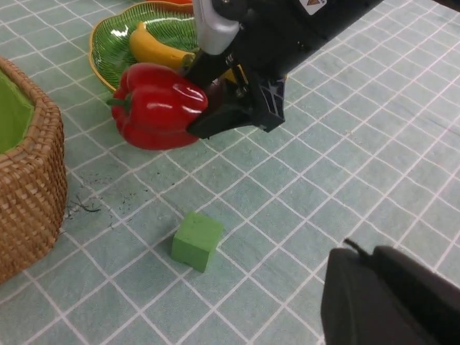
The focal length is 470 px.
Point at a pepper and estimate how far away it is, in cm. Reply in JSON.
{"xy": [158, 101], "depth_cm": 42.2}
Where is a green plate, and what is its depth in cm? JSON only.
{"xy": [167, 18], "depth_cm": 66.7}
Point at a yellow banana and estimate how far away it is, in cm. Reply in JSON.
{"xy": [150, 51], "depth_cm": 59.7}
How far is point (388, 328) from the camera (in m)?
0.08
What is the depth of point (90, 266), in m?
0.42
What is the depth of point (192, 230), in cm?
43.0
